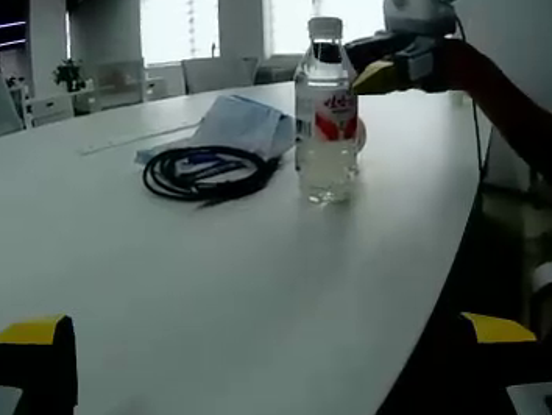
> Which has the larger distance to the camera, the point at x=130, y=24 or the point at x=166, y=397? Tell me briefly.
The point at x=130, y=24.
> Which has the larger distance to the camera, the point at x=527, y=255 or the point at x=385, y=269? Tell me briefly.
The point at x=527, y=255.
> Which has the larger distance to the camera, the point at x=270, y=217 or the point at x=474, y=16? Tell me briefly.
The point at x=474, y=16.
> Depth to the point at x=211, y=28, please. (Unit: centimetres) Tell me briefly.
It's about 377 centimeters away.
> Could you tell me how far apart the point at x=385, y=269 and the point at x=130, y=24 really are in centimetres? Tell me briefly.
The distance is about 584 centimeters.
